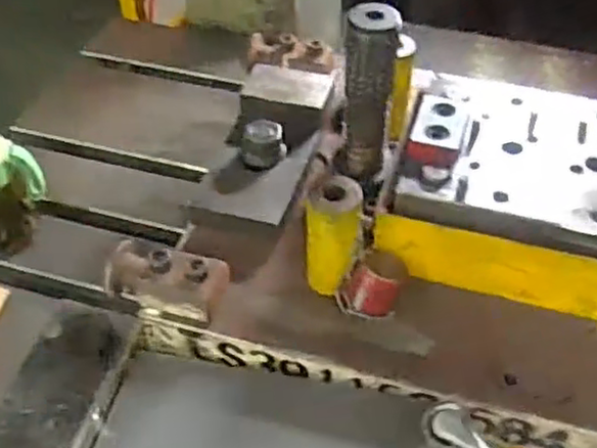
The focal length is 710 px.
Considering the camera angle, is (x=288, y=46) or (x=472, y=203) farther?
(x=288, y=46)

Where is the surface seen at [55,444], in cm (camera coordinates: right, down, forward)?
(-16.7, 15.2, 49.1)

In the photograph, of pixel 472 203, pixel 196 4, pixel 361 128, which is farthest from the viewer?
pixel 196 4

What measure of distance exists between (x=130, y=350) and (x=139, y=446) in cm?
7.7

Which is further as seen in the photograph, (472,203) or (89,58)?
(89,58)

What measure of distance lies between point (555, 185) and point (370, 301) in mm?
164

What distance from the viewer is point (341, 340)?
0.541 m

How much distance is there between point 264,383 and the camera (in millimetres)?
531

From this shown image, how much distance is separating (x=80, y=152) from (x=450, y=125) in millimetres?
491

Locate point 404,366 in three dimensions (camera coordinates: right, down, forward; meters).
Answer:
(0.078, 0.106, 0.525)

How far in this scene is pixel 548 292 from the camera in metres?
0.555

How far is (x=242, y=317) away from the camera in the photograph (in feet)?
1.884

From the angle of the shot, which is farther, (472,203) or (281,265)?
(281,265)

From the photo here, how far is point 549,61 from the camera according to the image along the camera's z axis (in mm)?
1380

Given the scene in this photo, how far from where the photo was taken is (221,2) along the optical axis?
104.6cm

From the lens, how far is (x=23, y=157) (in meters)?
0.728

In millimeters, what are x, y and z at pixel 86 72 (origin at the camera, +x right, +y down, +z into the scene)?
(-316, -226, 1066)

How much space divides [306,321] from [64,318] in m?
0.186

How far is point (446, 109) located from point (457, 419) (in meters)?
0.246

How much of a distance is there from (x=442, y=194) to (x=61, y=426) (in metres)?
0.318

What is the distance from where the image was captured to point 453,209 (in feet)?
1.704

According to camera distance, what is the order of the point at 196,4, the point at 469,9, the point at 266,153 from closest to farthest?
the point at 266,153 → the point at 196,4 → the point at 469,9

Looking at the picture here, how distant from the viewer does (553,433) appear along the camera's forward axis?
1.622 feet
